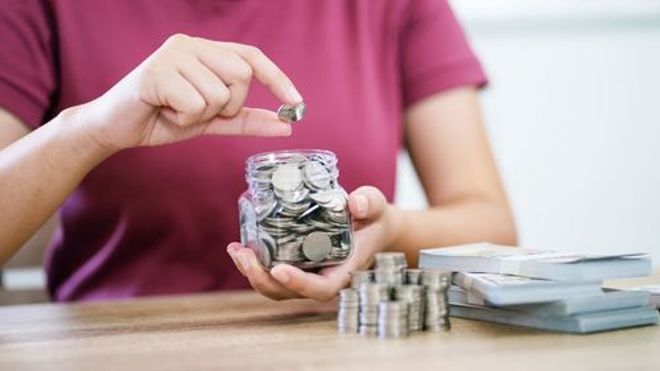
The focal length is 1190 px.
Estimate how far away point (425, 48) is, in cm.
122.2
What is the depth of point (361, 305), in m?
0.791
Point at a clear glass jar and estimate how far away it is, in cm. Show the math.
Location: (296, 209)
Opposite edges: (269, 152), (320, 266)
Size in pixels = √((320 − 269)² + (266 − 152)²) = 125 px
Actual size ≈ 8.7 cm
Distance = focal length × actual size / size in pixels = 1190 × 8.7 / 125 = 82.8 cm
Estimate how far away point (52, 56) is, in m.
1.113
